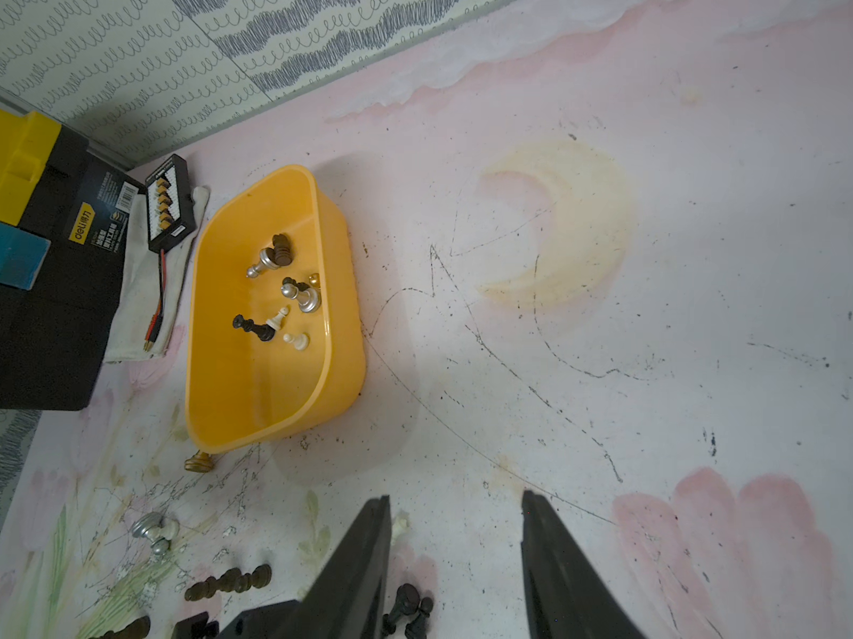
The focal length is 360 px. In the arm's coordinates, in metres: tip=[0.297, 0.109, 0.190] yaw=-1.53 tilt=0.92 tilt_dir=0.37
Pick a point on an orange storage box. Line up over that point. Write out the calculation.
Orange storage box: pixel (253, 398)
Spot straight below the gripper: (550, 488)
Gap right in the picture ≈ -0.291 m
Gap up in the picture ≈ 0.070 m
Picture right, in the arm's axes = (cos(yaw), sin(yaw)) = (cos(-1.53), sin(-1.53)) = (0.041, -0.999)
Picture up, in the arm's axes = (-sin(yaw), cos(yaw)) = (0.999, 0.041)
Move = gap right · picture right + gap up · picture up = -0.291 · (0.041, -0.999) + 0.070 · (0.999, 0.041) = (0.058, 0.294) m
Target = tip + move = (0.297, 0.109) + (0.058, 0.294) = (0.355, 0.403) m
Distance to move = √(0.058² + 0.294²) = 0.300 m
Lined up already (within 0.02 m)? 0.300 ≥ 0.02, so no
